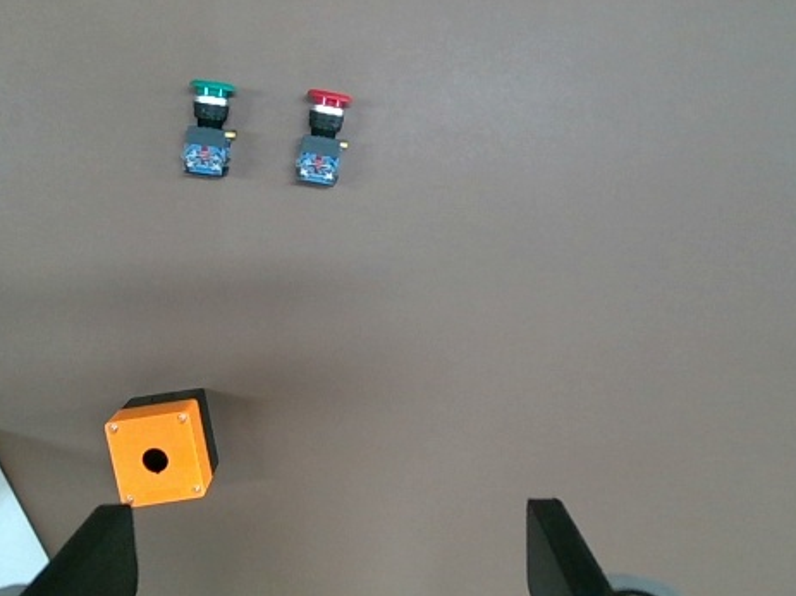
> fingertips to the orange box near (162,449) under 80 centimetres? Return a boolean.
true
